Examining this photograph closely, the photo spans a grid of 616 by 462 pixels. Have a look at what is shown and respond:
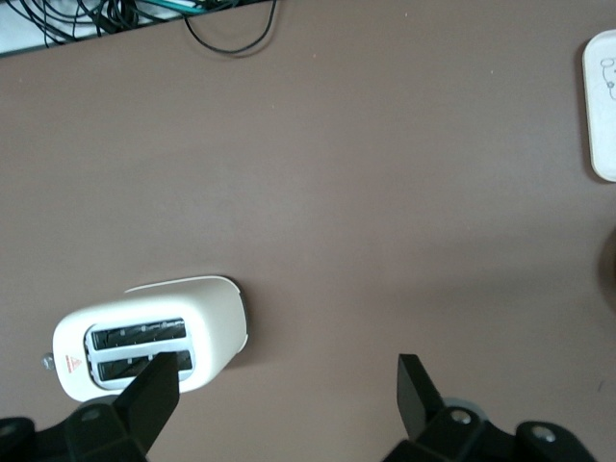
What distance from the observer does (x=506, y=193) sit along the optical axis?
1.893 ft

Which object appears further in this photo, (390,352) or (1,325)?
(1,325)

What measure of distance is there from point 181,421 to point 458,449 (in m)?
0.666

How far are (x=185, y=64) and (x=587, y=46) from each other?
0.625 m

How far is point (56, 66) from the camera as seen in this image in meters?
0.641

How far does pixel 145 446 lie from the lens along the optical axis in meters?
0.124

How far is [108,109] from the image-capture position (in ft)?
2.081

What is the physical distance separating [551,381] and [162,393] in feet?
2.110

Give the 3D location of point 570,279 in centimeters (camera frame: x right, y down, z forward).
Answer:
(40.2, 6.9, 57.3)

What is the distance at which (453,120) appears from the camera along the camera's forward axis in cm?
58.0

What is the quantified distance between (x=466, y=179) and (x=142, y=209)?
21.05 inches

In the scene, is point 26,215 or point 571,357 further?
point 26,215

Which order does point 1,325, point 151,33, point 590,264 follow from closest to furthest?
point 590,264, point 151,33, point 1,325

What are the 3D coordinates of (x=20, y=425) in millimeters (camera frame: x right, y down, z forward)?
(-80, 53, 103)

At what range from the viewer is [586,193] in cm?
56.5

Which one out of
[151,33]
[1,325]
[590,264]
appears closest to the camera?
[590,264]

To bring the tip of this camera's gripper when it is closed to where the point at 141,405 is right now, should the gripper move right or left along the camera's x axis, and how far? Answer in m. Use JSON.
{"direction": "left", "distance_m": 0.045}

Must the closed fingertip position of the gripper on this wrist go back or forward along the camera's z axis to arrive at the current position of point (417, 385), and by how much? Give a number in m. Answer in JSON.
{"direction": "back", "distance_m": 0.040}

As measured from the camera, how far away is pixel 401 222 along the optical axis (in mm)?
594

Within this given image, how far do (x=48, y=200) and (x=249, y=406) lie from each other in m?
0.503

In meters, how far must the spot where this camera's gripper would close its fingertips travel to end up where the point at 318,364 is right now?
0.477

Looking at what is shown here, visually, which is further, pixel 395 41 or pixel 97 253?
pixel 97 253

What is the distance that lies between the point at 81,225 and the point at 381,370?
56.9 centimetres

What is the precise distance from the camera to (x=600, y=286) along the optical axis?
1.866 ft

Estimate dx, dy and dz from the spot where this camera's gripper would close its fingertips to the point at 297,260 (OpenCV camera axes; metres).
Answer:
(-0.011, -0.021, 0.449)

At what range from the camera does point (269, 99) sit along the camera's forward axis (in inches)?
23.90

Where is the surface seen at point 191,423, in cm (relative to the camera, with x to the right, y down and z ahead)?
(-20.8, 32.5, 64.1)
